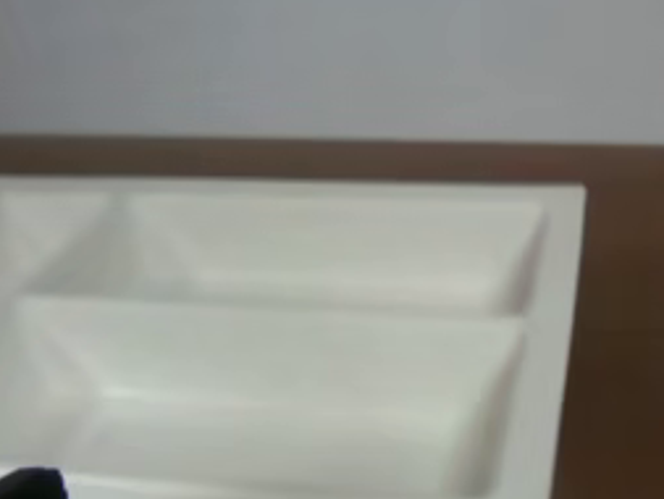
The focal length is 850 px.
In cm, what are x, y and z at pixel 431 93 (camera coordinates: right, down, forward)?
(7.6, -11.6, 62.7)

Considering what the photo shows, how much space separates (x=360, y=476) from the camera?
352mm

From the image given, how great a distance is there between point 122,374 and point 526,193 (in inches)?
8.60

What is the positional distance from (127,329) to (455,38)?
1.041 ft

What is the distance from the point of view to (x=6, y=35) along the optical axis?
2.386ft

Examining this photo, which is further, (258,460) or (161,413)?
(161,413)

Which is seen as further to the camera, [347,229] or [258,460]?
[347,229]

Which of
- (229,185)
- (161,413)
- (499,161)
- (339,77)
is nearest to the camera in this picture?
(161,413)

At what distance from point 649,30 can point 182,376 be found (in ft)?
1.23

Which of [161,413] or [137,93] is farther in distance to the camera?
[137,93]

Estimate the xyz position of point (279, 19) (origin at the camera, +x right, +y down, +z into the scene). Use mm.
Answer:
(-37, -171, 640)

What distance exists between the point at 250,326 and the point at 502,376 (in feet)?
0.38

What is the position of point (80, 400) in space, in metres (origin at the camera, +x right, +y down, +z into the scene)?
(-0.114, 0.070, 0.426)

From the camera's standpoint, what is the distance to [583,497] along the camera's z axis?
0.32m

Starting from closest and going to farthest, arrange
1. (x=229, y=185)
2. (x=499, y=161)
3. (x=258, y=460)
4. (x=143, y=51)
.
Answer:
(x=258, y=460) < (x=229, y=185) < (x=499, y=161) < (x=143, y=51)

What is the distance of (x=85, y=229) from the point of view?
1.572 ft

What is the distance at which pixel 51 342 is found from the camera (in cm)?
43.0

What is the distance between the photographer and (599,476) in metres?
0.33

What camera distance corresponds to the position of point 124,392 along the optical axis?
16.81 inches

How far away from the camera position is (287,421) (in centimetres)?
38.9

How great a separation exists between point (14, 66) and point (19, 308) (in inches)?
14.81

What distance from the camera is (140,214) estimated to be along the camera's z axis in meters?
0.51

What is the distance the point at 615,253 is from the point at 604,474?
0.17 meters
